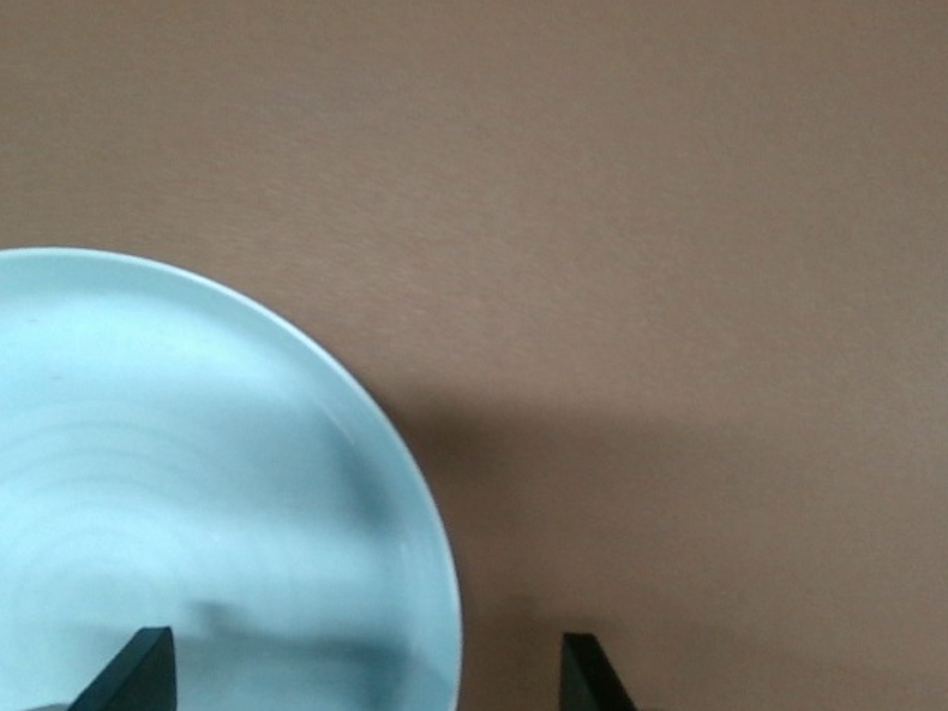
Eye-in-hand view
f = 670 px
1. To aim at the plate located at (114, 449), where should the TCP go, across and up or down? A rough figure will do.
Approximately 7 centimetres to the left and 5 centimetres up.
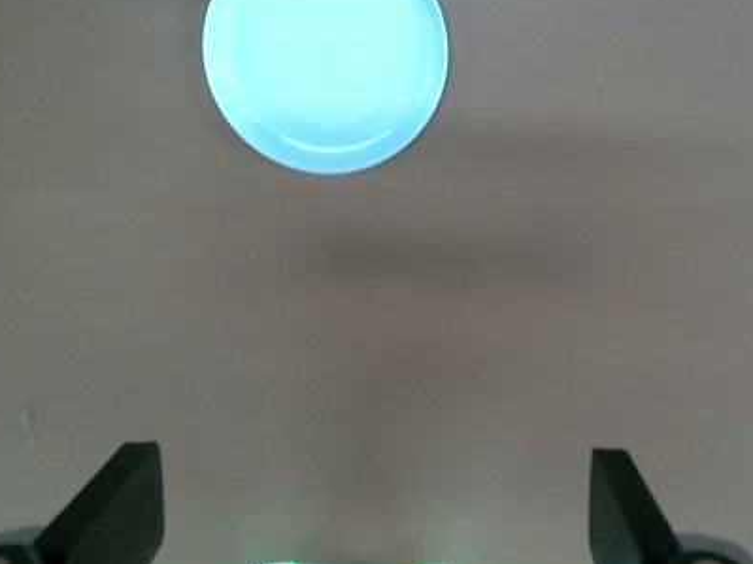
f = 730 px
2. To aim at the plate located at (323, 23), where should the TCP go, across and up or down? A rough figure will do.
Approximately 7 centimetres to the left and 15 centimetres up.
